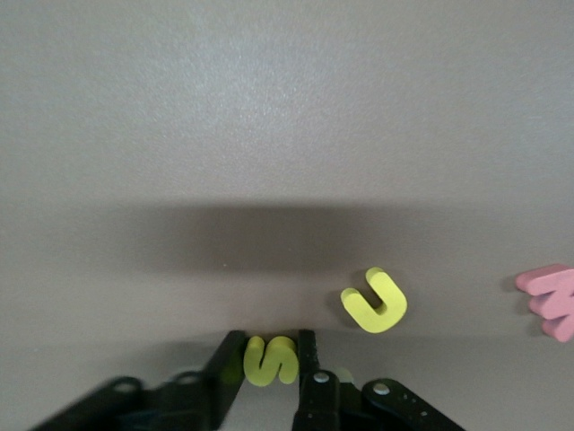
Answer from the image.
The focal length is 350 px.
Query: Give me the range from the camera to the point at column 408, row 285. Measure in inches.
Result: 6.1 inches
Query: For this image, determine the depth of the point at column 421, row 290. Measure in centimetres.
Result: 15.7 centimetres
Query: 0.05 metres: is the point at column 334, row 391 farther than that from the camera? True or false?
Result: True
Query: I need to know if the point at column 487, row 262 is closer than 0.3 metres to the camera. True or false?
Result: True
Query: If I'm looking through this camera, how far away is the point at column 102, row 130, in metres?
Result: 0.137 metres
